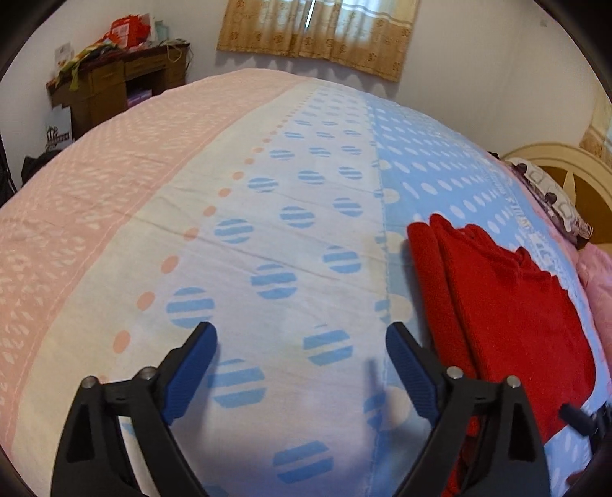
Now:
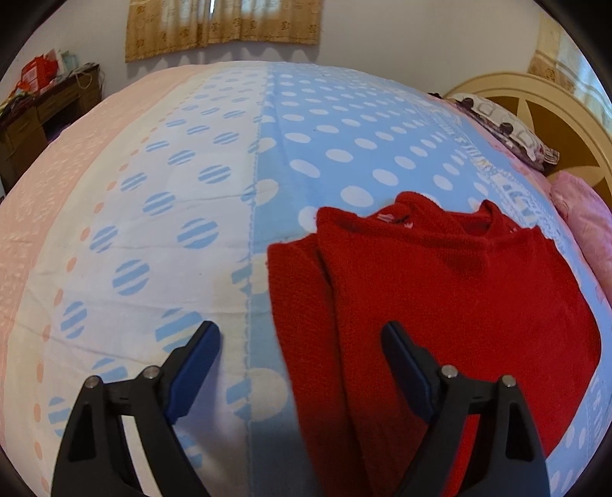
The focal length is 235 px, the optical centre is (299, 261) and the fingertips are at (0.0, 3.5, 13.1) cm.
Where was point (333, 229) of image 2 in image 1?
[440, 227]
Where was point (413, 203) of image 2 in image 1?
[477, 231]
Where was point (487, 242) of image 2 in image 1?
[518, 268]
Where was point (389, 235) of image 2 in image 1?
[465, 244]
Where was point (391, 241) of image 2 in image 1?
[465, 247]
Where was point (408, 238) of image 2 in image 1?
[476, 249]
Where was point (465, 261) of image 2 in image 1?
[505, 273]
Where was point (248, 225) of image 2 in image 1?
[381, 213]
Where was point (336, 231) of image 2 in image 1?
[442, 229]
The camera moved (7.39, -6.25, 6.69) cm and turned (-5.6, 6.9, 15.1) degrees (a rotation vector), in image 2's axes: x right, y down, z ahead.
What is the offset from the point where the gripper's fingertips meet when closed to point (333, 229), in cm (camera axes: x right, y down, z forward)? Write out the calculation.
In image 1: (440, 227)
Lens distortion: too large to triangulate
Depth ≈ 14.6 cm
Right of the camera = (x - centre x) × depth / focal length = (333 - 299) × 14.6 / 235 = 2.1 cm
Down from the camera = (y - centre y) × depth / focal length = (229 - 261) × 14.6 / 235 = -2.0 cm
From the fingertips = (right, down, depth) - fingertips = (2.1, -2.0, 14.6) - (0.0, 3.5, 13.1) = (2.1, -5.5, 1.5) cm
If I closed now, would that point be between the fingertips? no
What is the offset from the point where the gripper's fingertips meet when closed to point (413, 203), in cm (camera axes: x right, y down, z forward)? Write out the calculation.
In image 1: (477, 231)
Lens distortion: too large to triangulate
Depth ≈ 17.6 cm
Right of the camera ≈ 9.5 cm
Down from the camera ≈ -4.9 cm
From the fingertips = (right, down, depth) - fingertips = (9.5, -4.9, 17.6) - (0.0, 3.5, 13.1) = (9.5, -8.4, 4.5) cm
If I closed now, would that point be between the fingertips? no
